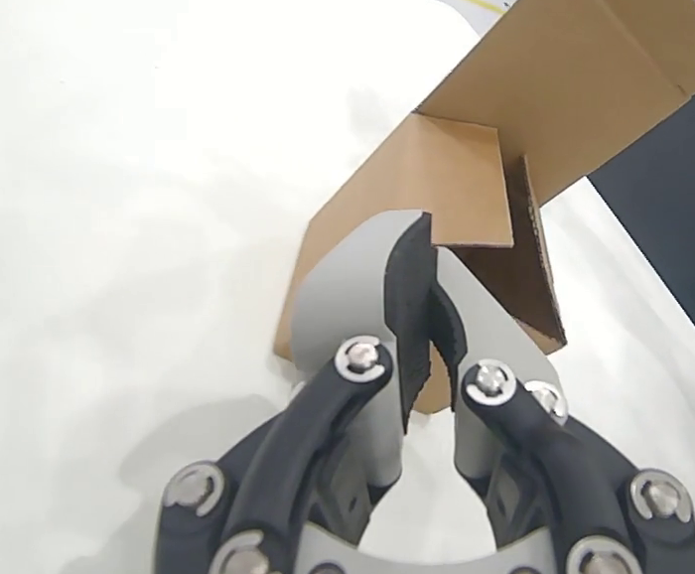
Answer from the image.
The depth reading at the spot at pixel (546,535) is 6.2 centimeters.
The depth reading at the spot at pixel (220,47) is 27.8 centimeters.
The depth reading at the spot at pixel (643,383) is 36.8 centimeters.
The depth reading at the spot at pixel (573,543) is 5.9 centimeters.
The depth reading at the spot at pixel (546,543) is 6.1 centimeters.
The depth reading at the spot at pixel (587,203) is 52.7 centimeters.
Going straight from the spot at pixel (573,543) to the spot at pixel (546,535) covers 0.4 centimeters.
